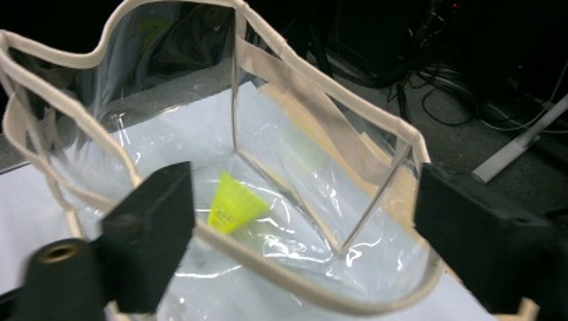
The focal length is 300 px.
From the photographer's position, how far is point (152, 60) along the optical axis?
11.52 inches

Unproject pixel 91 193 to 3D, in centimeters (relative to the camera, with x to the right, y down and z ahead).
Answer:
(-11.1, 1.9, 17.1)

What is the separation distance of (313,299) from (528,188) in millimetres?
1487

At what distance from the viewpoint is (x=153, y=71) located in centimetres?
30.4

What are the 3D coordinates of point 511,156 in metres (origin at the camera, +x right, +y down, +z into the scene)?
(0.978, -0.018, 1.307)

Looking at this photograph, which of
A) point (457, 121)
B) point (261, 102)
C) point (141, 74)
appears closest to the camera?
point (141, 74)

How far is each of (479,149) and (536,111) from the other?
41.0cm

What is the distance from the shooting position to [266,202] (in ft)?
1.218

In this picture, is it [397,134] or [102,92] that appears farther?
[102,92]

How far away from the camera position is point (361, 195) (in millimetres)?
395

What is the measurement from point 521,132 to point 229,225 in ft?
5.236

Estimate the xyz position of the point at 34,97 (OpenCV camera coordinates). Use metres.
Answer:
(-0.170, -0.043, 0.201)

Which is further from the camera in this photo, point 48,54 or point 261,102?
point 261,102

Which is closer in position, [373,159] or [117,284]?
[117,284]

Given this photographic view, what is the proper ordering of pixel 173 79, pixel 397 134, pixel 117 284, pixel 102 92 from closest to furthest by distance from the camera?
pixel 117 284, pixel 397 134, pixel 102 92, pixel 173 79

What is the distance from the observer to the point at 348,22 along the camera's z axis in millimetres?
1478

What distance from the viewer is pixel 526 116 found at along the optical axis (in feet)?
4.841

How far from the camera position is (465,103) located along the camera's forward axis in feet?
5.012

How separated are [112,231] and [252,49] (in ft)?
0.796

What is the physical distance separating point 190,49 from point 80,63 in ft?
0.377

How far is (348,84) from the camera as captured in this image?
5.049 feet

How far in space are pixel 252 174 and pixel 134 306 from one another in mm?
333

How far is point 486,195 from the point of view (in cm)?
7.5
